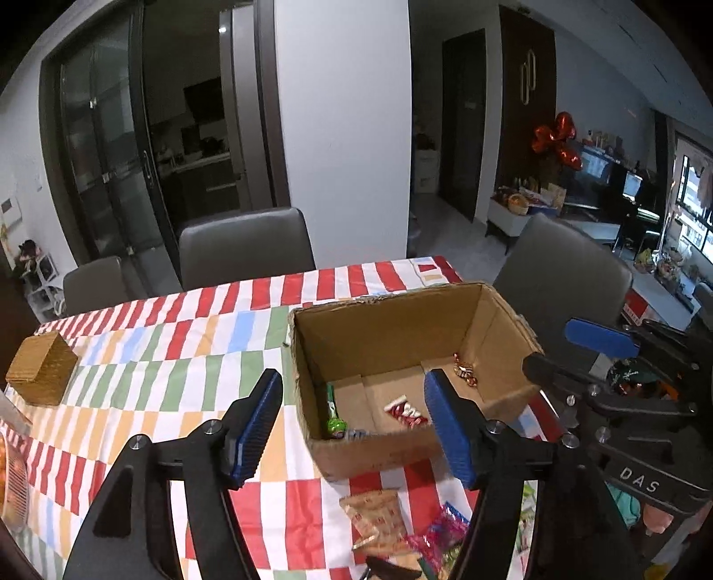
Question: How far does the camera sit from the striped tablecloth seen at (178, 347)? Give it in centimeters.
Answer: Approximately 44.2 centimeters.

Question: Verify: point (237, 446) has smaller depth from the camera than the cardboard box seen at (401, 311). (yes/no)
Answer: Yes.

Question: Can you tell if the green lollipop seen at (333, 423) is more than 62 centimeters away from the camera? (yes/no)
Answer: No.

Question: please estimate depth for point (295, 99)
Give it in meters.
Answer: Approximately 0.921 meters.

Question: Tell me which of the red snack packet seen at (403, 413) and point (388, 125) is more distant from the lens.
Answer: Point (388, 125).

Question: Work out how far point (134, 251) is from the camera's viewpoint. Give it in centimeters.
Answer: Approximately 130.8 centimeters.

